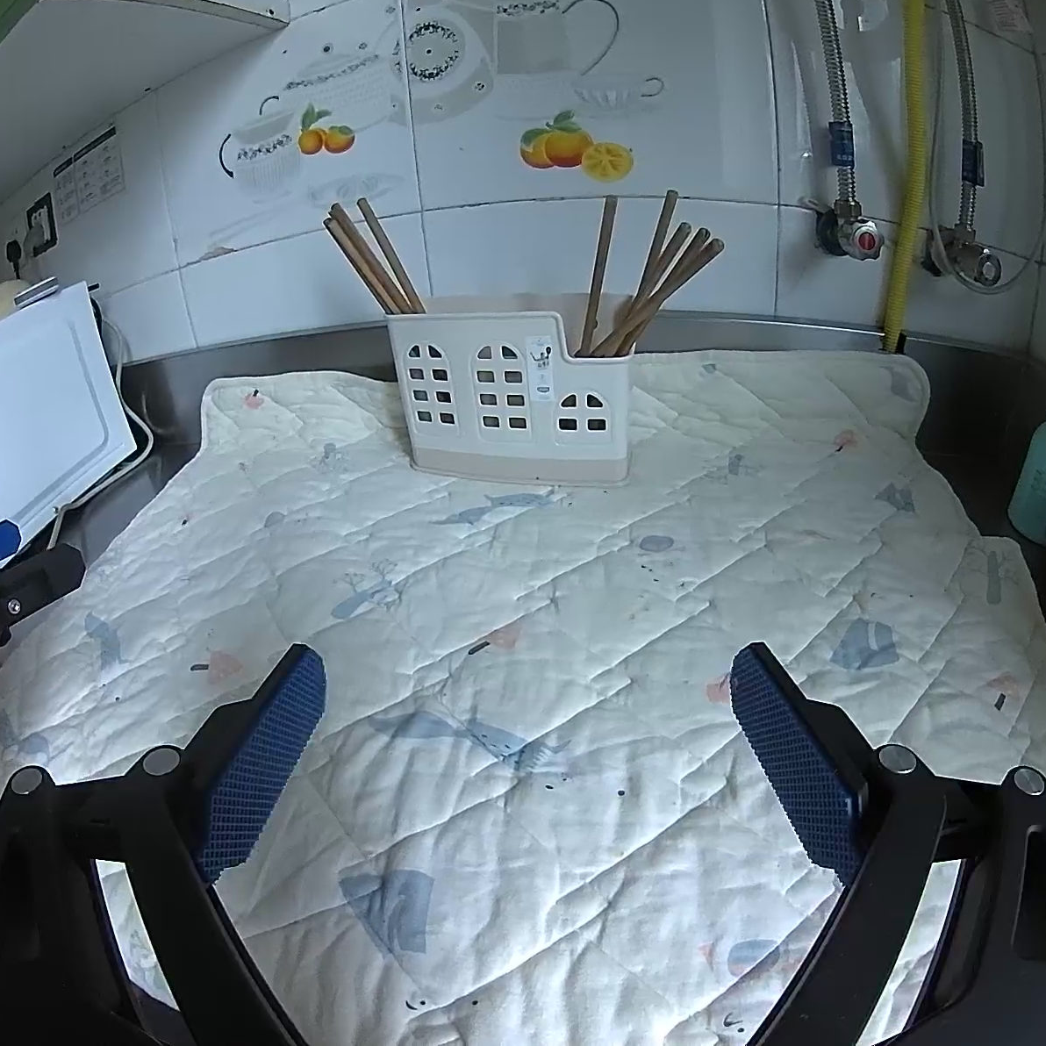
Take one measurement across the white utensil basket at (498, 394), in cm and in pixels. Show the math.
Physical span ≈ 15.7 cm
Edge pixels: (508, 296), (513, 482)
Span in pixels = √((513 - 508)² + (482 - 296)²) = 186 px
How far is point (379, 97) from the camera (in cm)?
39.0
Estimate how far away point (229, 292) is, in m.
0.524
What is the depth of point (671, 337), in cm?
46.1
